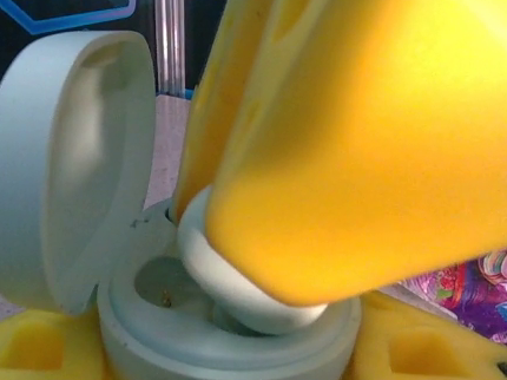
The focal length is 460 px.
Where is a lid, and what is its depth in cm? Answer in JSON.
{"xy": [65, 159], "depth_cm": 7.0}
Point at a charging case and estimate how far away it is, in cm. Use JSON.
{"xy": [71, 242], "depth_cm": 6.7}
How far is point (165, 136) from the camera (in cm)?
66.2
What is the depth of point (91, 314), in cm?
6.9
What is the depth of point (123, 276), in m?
0.065
